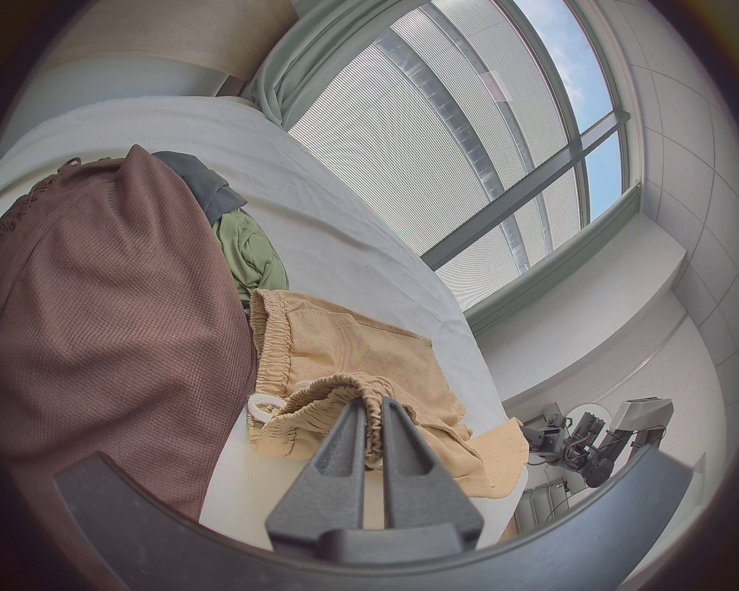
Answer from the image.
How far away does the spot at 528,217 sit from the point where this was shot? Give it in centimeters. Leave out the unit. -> 125.9
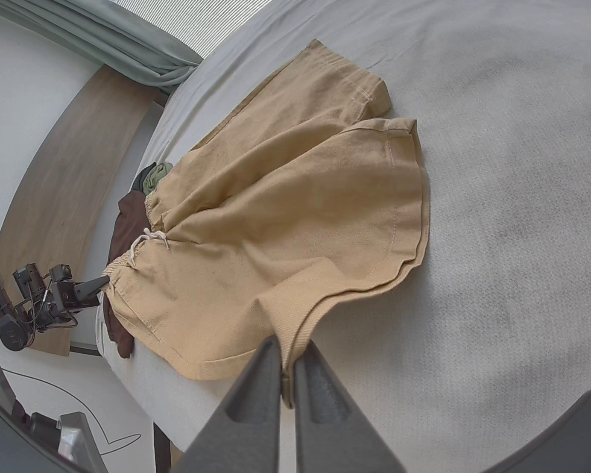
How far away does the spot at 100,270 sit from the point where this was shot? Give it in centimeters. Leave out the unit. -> 74.1
